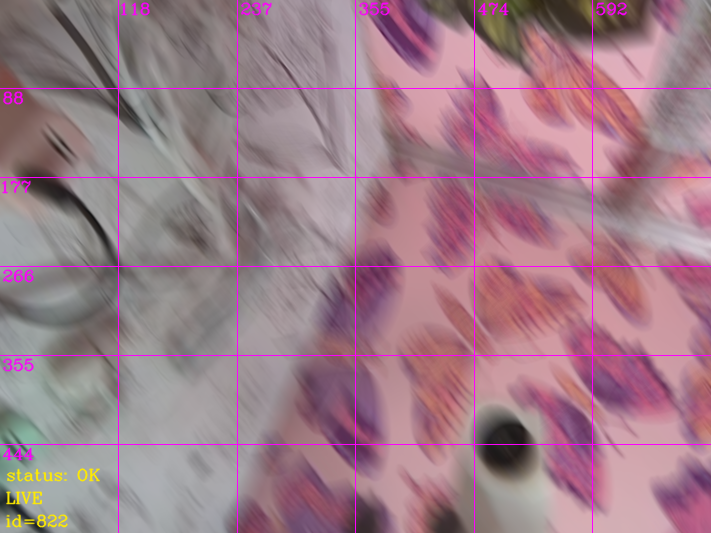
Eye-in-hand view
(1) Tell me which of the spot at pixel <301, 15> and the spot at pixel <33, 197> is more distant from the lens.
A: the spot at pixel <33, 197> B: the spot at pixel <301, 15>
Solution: B
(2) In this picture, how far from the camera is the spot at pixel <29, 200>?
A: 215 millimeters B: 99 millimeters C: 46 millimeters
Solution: A
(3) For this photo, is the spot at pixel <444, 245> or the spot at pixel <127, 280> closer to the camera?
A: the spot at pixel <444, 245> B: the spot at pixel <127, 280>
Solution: B
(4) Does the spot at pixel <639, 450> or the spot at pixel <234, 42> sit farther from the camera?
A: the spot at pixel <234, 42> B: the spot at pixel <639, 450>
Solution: B
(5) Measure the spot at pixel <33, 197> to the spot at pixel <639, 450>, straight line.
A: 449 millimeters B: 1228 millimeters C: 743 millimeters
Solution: C
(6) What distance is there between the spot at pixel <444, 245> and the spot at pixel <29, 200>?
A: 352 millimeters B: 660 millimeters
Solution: B
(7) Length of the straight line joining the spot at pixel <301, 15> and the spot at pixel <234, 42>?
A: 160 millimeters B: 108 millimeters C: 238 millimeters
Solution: B
